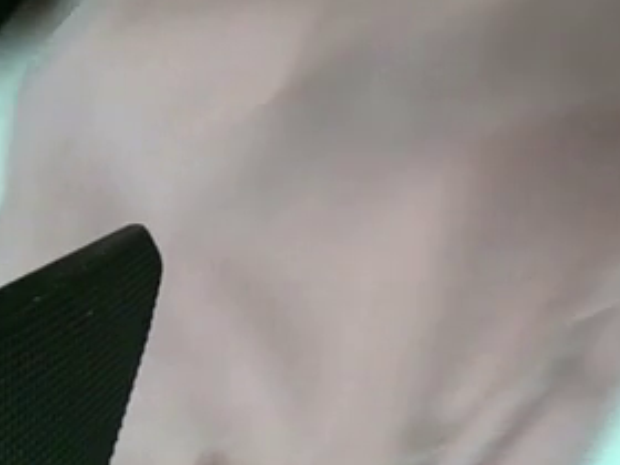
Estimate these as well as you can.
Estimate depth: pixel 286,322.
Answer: 30.7 centimetres.
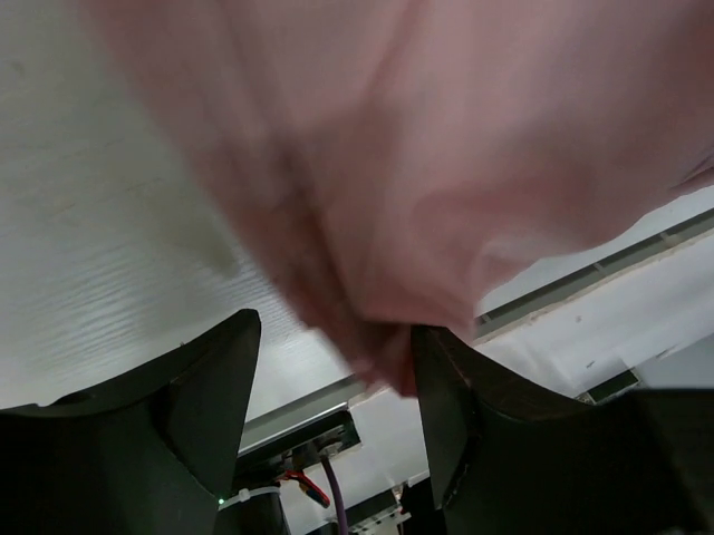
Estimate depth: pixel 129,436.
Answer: 6.5 centimetres.
